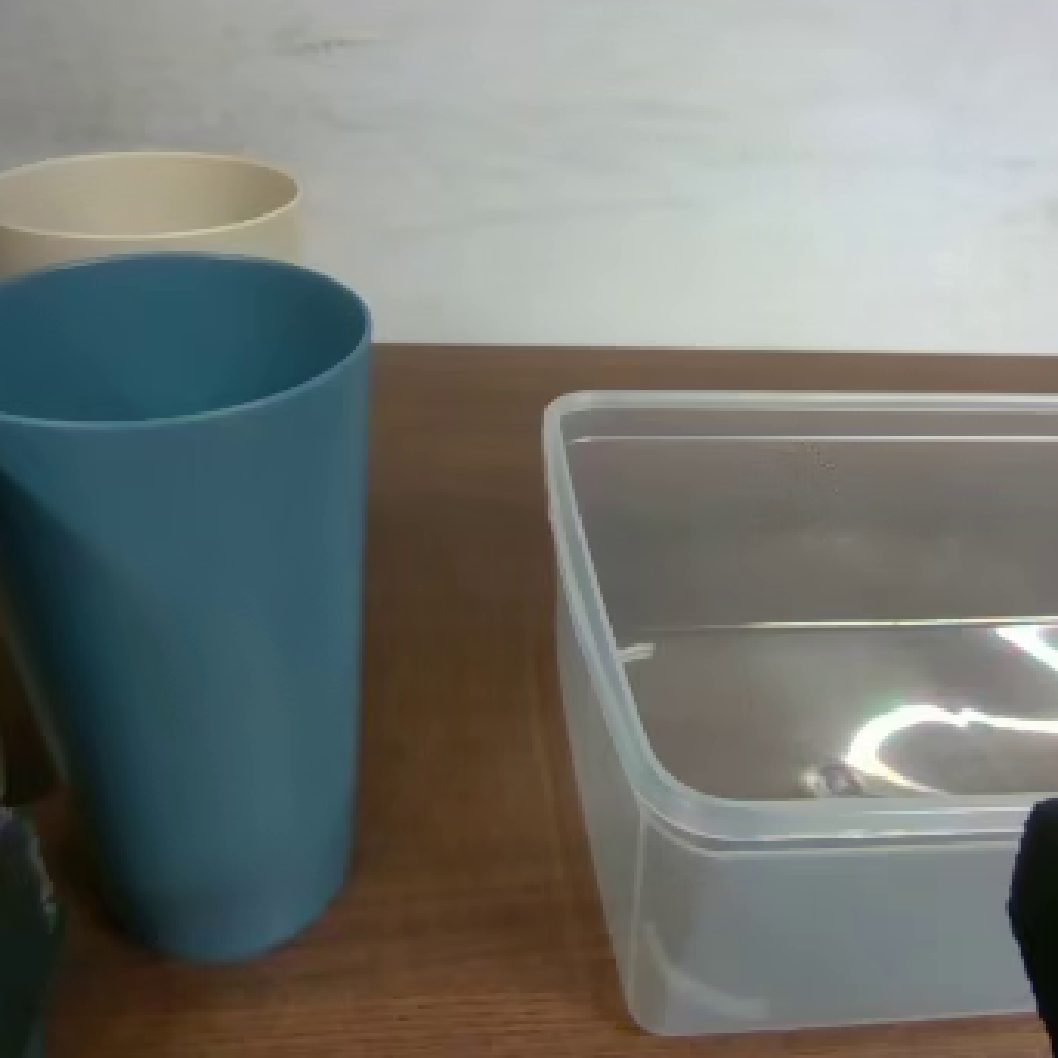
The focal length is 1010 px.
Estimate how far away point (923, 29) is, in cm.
55.0
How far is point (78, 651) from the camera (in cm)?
20.0
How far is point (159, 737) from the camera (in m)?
0.213
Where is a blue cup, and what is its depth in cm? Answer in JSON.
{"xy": [146, 378], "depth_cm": 25.0}
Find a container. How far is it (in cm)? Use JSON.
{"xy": [945, 607], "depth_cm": 40.6}
